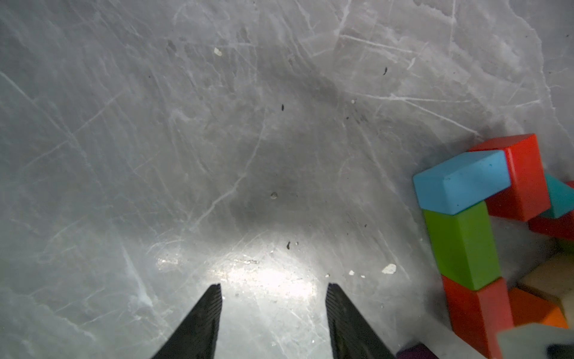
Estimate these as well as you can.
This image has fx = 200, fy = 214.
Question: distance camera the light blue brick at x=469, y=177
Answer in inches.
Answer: 5.9 in.

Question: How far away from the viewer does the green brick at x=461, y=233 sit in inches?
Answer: 6.0 in.

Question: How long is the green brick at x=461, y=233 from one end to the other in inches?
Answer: 2.4 in.

